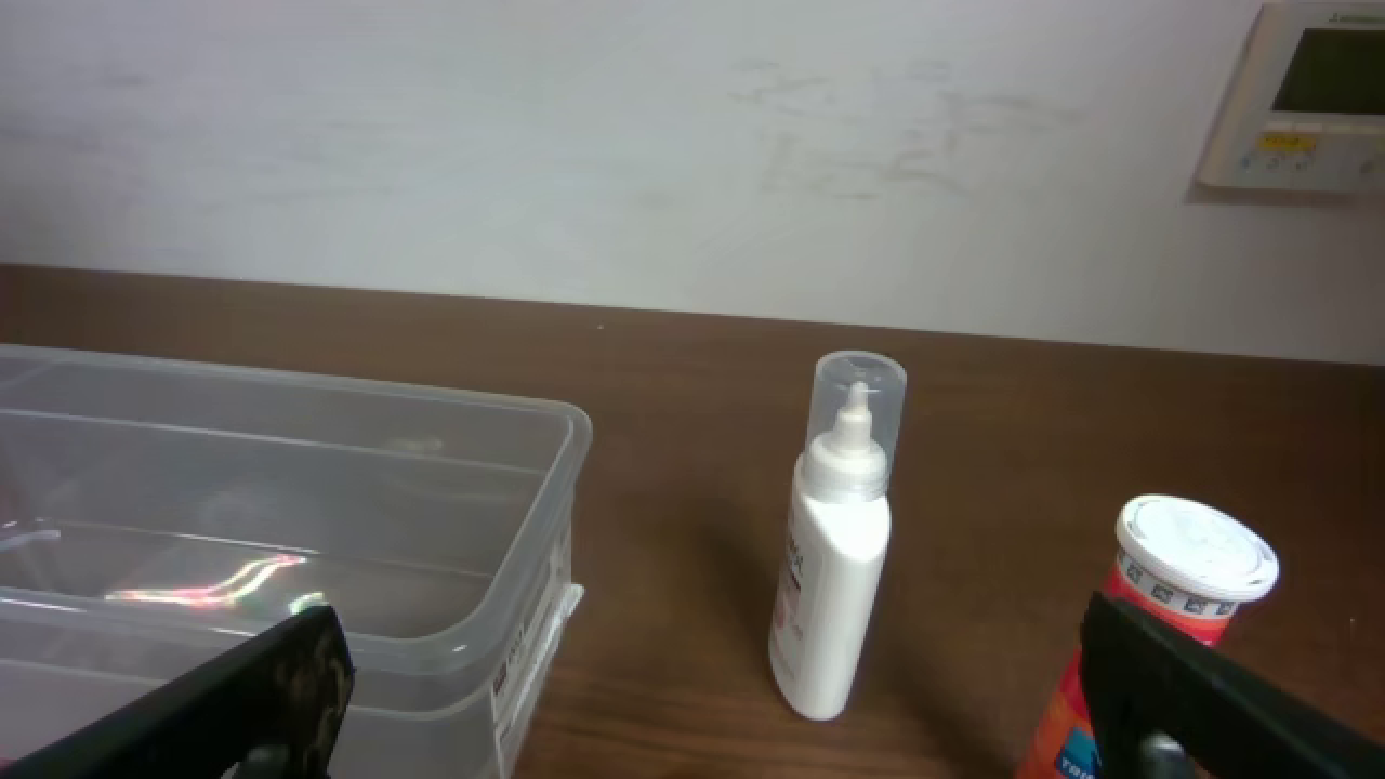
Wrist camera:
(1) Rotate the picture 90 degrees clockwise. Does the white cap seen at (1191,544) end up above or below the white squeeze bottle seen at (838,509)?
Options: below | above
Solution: below
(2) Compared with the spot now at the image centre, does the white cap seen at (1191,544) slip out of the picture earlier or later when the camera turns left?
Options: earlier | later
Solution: earlier
